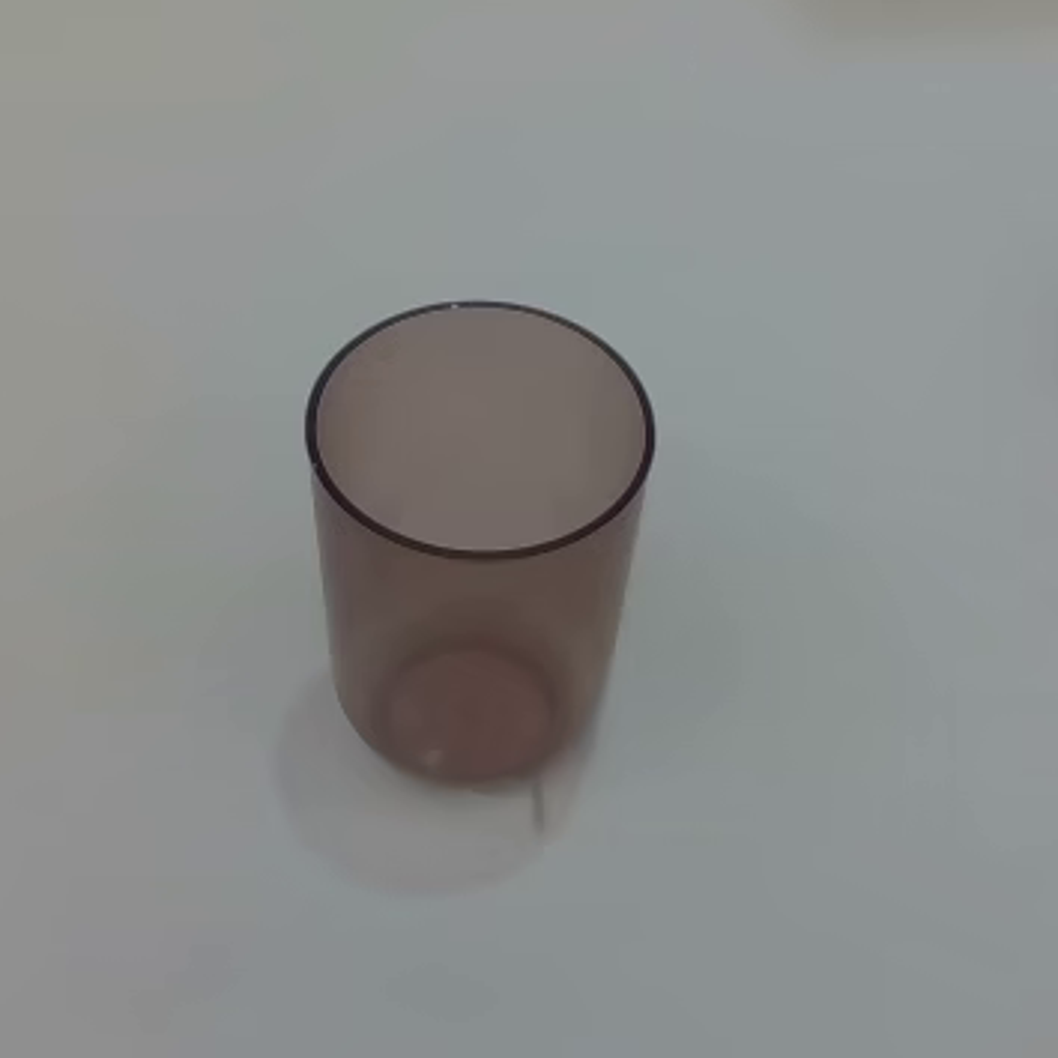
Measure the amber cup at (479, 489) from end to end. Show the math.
Physical size ≈ 10.4 cm
Edge pixels: (479, 303), (479, 781)
Apparent size = 781 − 303 = 478 px
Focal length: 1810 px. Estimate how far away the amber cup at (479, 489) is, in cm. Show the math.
Depth = focal length × physical size ÷ apparent size = 1810 × 10.4 ÷ 478 = 39.4 cm
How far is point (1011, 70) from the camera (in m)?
0.573
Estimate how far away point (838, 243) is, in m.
0.518
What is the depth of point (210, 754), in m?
0.402
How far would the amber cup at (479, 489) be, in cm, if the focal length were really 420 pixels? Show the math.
Depth = focal length × physical size ÷ apparent size = 420 × 10.4 ÷ 478 = 9.1 cm
